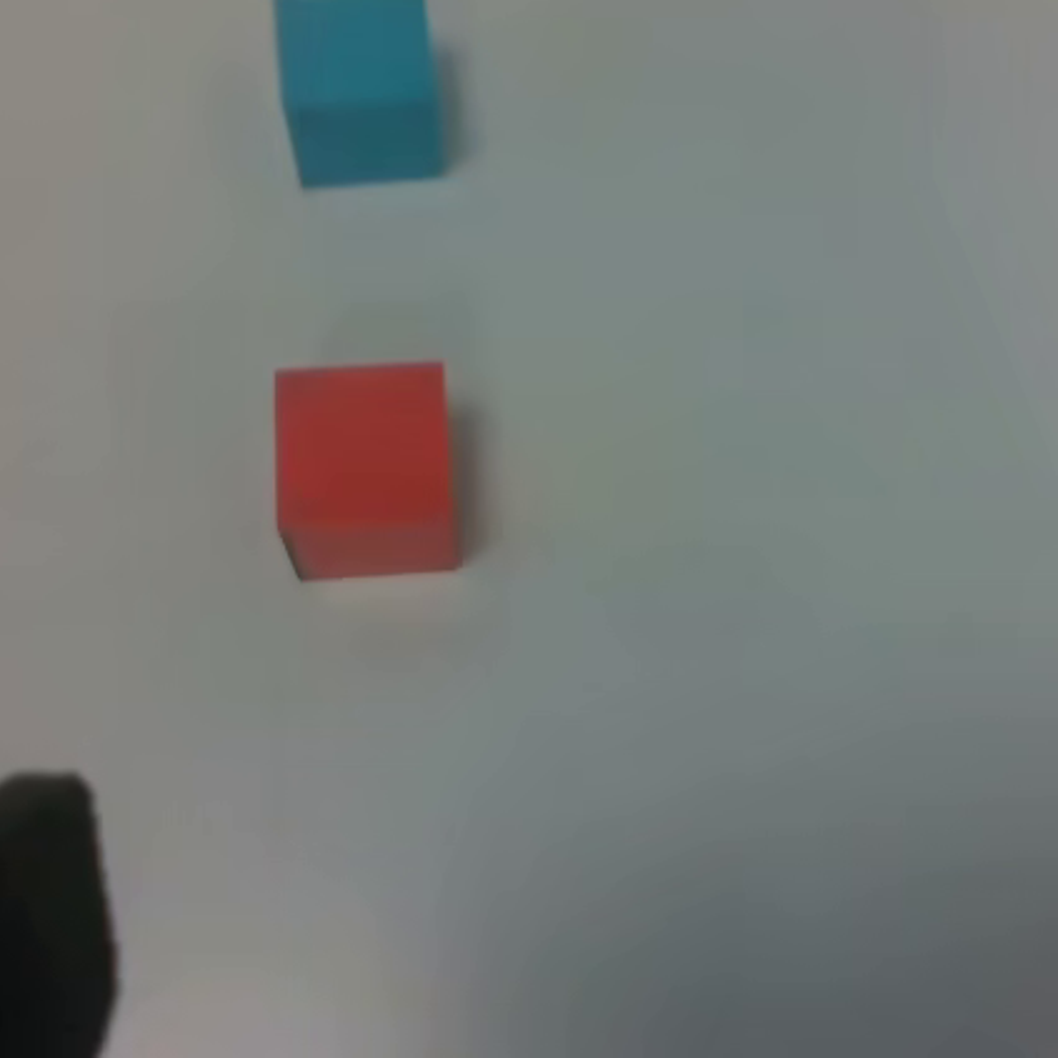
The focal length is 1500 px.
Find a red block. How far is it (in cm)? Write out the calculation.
Pixel: (366, 468)
Edges: (361, 365), (371, 575)
Size in the image = sqrt((371 - 361)^2 + (575 - 365)^2) = 210 px
Actual size: about 5.1 cm
Distance from the camera = focal length * actual size / size in the image = 1500 * 5.1 / 210 = 36.4 cm
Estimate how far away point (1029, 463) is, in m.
0.385
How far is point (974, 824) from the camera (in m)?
0.345
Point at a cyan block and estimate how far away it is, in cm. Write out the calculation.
Pixel: (361, 78)
Edges: (282, 88), (439, 74)
Size in the image = sqrt((439 - 282)^2 + (88 - 74)^2) = 158 px
Actual size: about 3.9 cm
Distance from the camera = focal length * actual size / size in the image = 1500 * 3.9 / 158 = 37.0 cm
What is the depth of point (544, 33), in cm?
44.2
